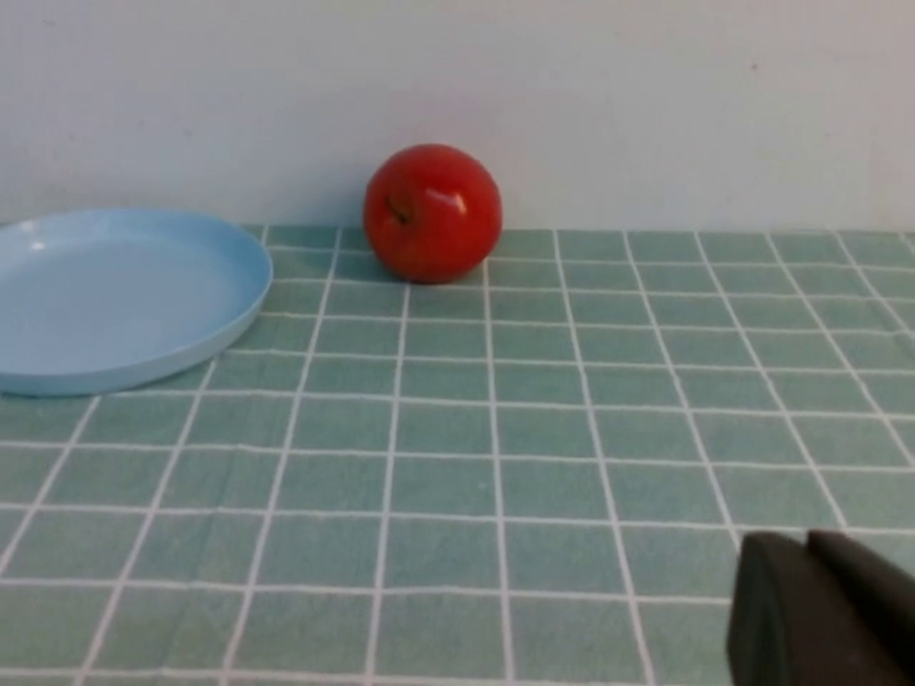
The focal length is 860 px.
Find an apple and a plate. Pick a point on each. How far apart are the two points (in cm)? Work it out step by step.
Apple: at (432, 213), depth ≈ 45.4 cm
Plate: at (116, 293), depth ≈ 46.1 cm
Gap across the image ≈ 17.3 cm
Depth gap = 46.1 - 45.4 = 0.7 cm
Distance = √(gap across the image² + depth gap²) = √(17.3² + 0.7²) = 17.3 cm
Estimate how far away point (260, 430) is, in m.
0.38
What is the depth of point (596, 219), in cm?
55.1
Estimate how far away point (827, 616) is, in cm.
8.8
